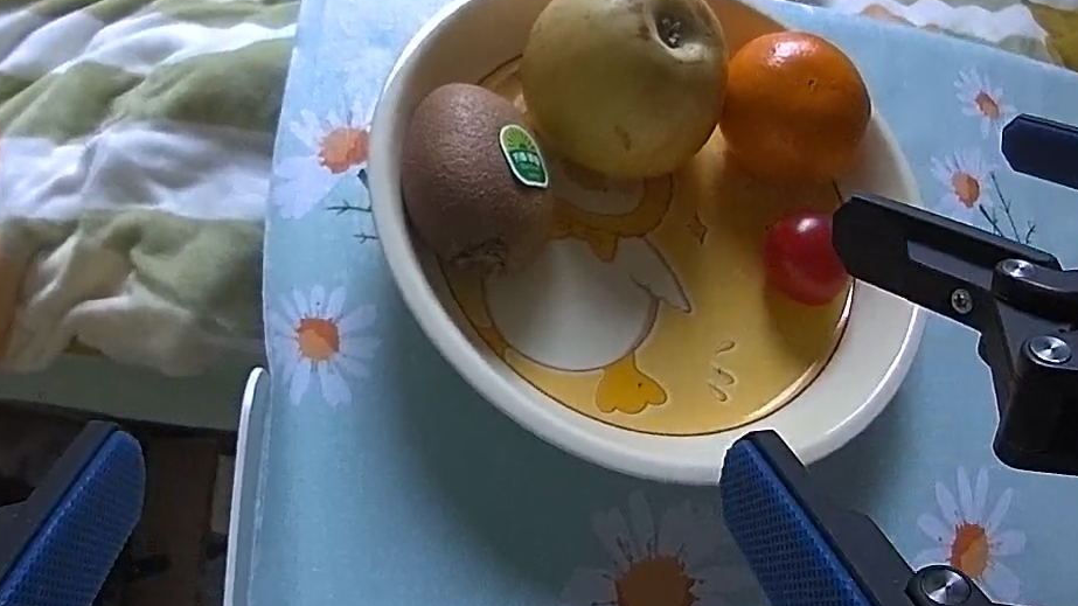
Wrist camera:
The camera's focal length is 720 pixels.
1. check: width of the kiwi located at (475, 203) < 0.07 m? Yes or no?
yes
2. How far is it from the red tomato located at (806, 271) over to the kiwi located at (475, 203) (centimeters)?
11 cm
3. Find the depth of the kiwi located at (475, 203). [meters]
0.20 m
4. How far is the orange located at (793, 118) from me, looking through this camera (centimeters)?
22 cm
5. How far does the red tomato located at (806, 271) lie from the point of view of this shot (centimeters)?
21 cm
